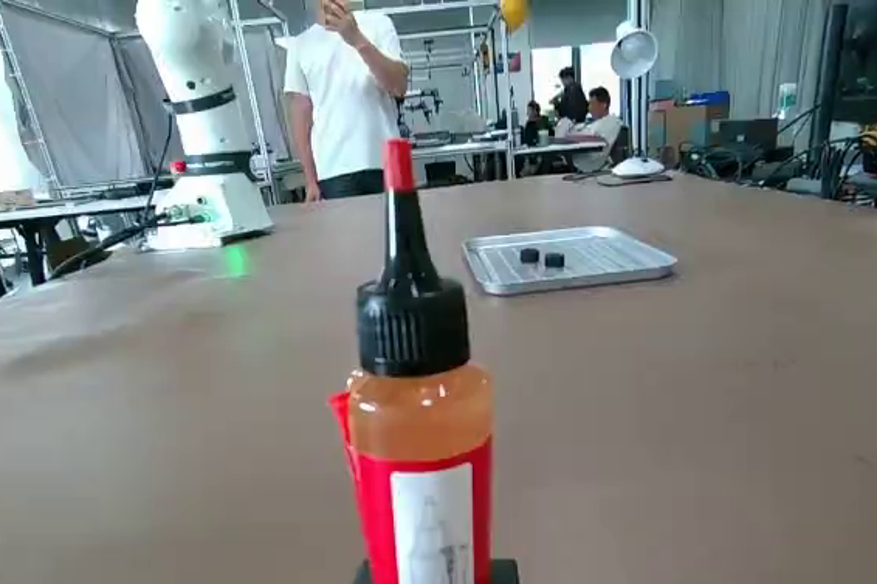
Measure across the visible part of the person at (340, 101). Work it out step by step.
Physical size ≈ 45.5 cm
Endpoints: (285, 101), (395, 101)
Apparent size = 395 - 285 = 110 px
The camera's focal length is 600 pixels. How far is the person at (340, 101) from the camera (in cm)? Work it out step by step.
Depth = focal length * physical size / apparent size = 600 * 45.5 / 110 = 248.2 cm
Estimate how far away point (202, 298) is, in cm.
67.1
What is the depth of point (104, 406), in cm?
39.6
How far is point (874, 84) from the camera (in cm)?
125.5
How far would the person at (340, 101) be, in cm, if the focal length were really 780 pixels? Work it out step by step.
Depth = focal length * physical size / apparent size = 780 * 45.5 / 110 = 322.6 cm
